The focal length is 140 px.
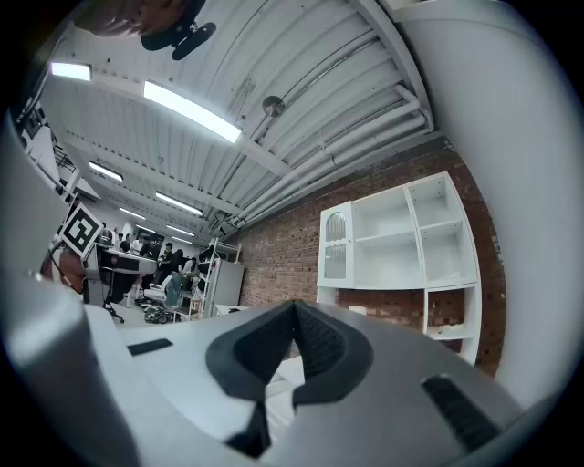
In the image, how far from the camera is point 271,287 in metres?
1.956

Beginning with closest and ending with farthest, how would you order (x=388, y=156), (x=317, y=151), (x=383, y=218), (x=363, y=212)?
(x=383, y=218) → (x=363, y=212) → (x=388, y=156) → (x=317, y=151)

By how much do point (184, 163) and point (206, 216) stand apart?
2294mm

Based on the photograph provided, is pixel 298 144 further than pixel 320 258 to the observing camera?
Yes

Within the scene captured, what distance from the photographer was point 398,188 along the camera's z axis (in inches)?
30.64

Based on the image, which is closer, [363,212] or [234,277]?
[363,212]

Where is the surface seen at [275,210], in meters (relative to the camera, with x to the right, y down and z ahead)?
(-0.358, -0.434, 2.693)

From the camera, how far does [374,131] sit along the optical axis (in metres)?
1.055

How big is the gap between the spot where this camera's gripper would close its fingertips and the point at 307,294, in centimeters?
148.6

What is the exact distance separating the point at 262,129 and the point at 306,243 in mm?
1578

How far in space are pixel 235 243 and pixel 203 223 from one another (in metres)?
1.755

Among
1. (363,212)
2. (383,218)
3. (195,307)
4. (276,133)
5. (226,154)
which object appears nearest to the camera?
(383,218)

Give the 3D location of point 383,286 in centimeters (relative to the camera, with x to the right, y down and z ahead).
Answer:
(52.2, 31.7, 67.6)

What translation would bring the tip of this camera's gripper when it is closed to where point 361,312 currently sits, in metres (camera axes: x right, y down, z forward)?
(0.450, 0.466, 0.649)

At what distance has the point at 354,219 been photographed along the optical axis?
999 millimetres

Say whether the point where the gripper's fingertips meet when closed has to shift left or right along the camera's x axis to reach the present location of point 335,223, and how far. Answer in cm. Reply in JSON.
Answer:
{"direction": "right", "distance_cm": 34.9}

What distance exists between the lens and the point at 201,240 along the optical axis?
502.6cm

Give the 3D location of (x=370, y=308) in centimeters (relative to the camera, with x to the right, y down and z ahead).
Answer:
(61.6, 60.8, 91.7)

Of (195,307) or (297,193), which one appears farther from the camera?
(195,307)

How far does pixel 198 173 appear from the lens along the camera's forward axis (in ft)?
7.657

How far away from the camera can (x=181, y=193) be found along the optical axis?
2987 millimetres

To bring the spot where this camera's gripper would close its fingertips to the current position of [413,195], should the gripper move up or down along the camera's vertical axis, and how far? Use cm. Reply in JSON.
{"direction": "up", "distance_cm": 31.3}

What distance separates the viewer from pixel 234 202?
3.257 meters

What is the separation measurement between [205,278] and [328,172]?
3.396m

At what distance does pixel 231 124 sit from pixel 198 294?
376.1 cm

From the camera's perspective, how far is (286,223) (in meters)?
2.223

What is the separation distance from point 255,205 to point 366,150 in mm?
1945
